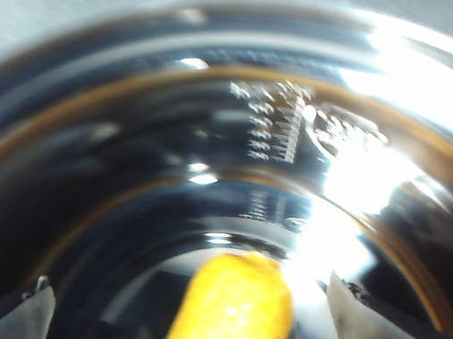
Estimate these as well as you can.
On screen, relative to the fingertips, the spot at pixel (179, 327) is lower.
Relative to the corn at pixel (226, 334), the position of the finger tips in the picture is higher.
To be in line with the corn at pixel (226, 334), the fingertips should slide 0.8cm to the right.
